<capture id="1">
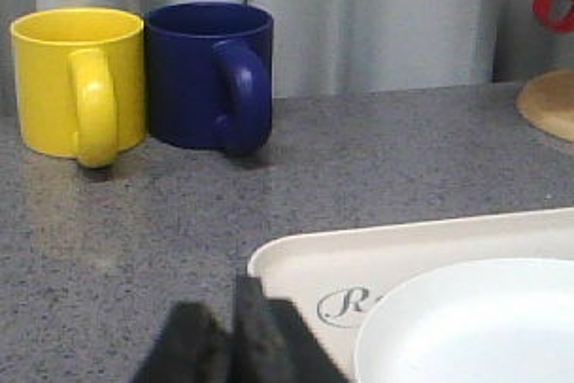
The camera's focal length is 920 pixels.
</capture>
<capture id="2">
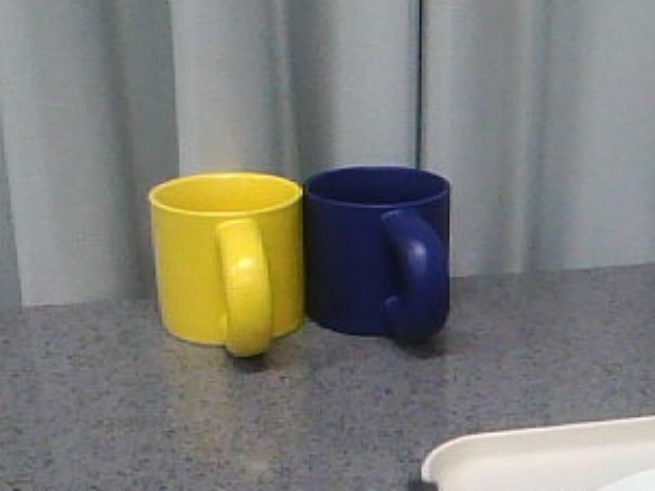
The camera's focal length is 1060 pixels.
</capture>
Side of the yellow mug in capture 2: left.
